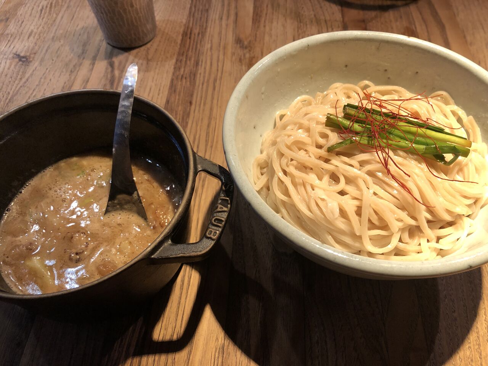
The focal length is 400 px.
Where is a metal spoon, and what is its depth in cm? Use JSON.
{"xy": [122, 154], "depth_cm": 30.0}
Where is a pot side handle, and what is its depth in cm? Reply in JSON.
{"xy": [213, 225], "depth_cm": 24.8}
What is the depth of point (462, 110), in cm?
33.7
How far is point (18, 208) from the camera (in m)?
0.314
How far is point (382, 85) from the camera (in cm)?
36.6
